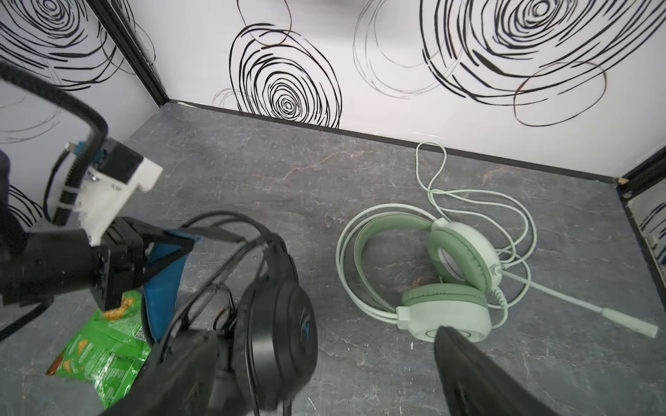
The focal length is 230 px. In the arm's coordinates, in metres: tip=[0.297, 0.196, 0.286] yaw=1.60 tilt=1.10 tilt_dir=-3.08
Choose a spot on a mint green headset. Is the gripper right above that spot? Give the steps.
Mint green headset: at (450, 312)
Going straight down, the gripper lands at: (336, 375)
Offset right in the picture ≈ 0.132 m
Offset up in the picture ≈ 0.049 m
Picture right, in the arm's axes = (cos(yaw), sin(yaw)) = (cos(1.60), sin(1.60)) = (-0.029, 1.000)
Picture up, in the arm's axes = (-sin(yaw), cos(yaw)) = (-1.000, -0.029)
Move = offset right × picture right + offset up × picture up = 0.132 × (-0.029, 1.000) + 0.049 × (-1.000, -0.029) = (-0.053, 0.131) m
Target = tip + move = (0.297, 0.196) + (-0.053, 0.131) = (0.244, 0.327) m
Distance to move = √((-0.053)² + 0.131²) = 0.141 m
Lined up (within 0.02 m)? 0.141 ≥ 0.02, so no
